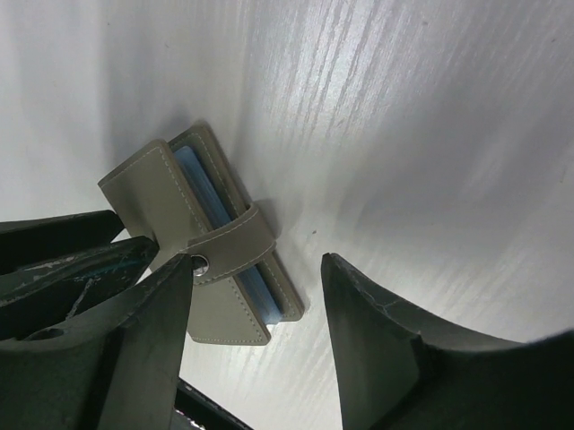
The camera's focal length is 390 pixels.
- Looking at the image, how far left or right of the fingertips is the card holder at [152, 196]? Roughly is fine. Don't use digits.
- Five centimetres to the left.
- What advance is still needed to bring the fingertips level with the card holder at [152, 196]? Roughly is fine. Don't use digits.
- Four centimetres.
